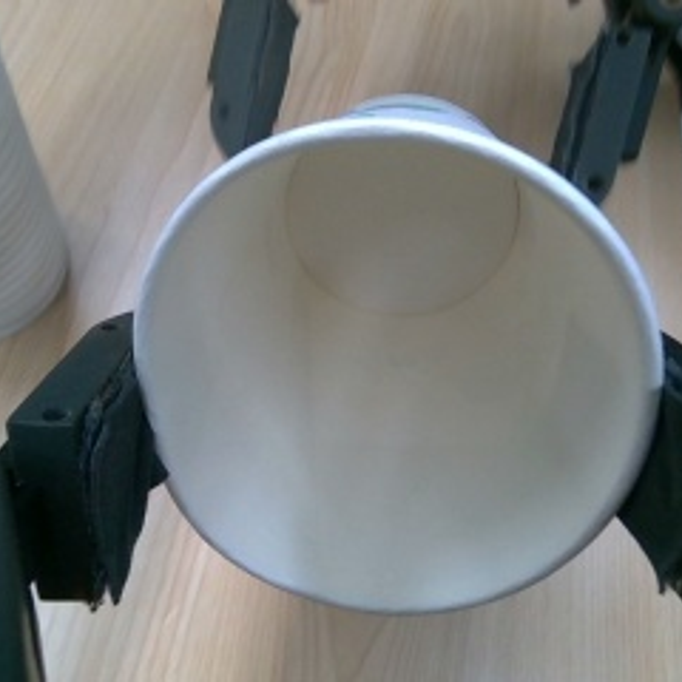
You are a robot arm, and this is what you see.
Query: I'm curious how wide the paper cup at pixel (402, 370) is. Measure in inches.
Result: I'd estimate 2.6 in.
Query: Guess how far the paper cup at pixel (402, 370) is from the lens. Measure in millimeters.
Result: That's 140 mm.
